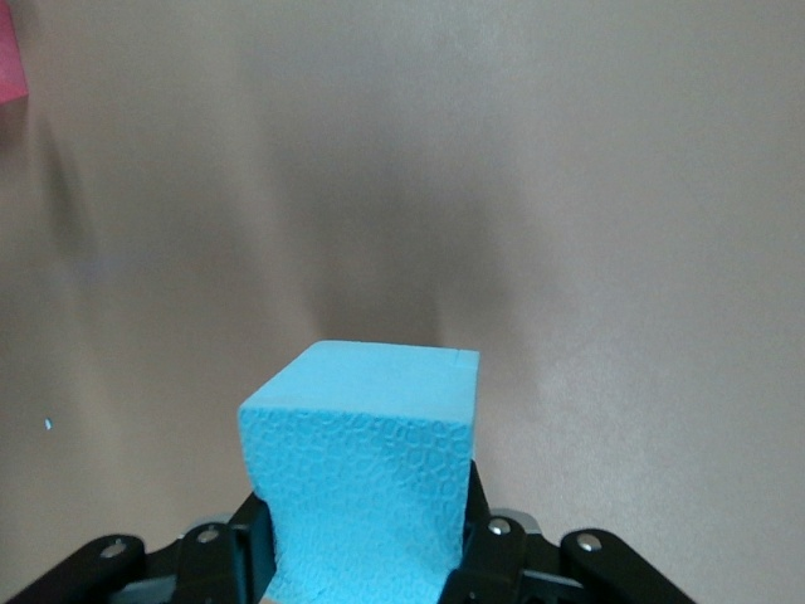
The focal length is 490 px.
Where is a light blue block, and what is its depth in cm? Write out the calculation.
Pixel: (356, 437)
Opposite edges: (247, 468), (467, 482)
Size in pixels = sqrt((467 - 247)^2 + (482 - 468)^2) = 220 px
True size ≈ 5.7 cm
Depth = focal length * true size / size in pixels = 490 * 5.7 / 220 = 12.7 cm
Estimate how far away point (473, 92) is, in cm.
25.6
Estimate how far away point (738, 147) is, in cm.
23.3
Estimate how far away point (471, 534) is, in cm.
11.8
